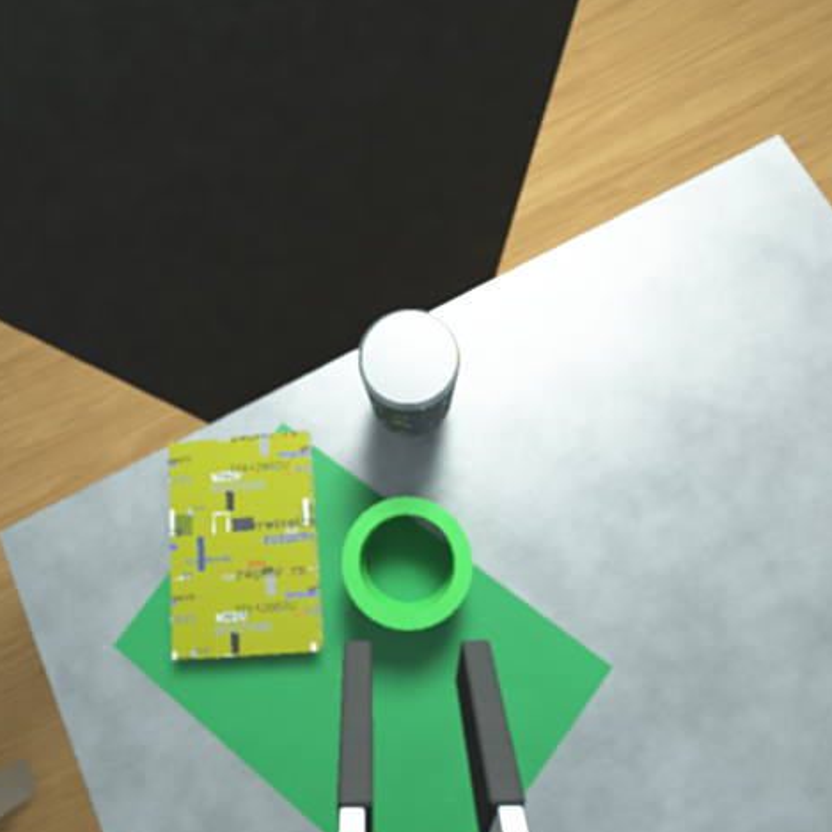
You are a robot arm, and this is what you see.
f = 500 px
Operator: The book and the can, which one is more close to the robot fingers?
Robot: can
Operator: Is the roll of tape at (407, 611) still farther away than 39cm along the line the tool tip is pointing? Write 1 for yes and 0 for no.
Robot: 0
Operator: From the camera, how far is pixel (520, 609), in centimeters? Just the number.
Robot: 42.9
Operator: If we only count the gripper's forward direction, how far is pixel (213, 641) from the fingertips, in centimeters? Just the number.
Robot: 19.9
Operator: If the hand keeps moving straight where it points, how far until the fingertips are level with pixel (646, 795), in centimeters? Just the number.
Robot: 10.4
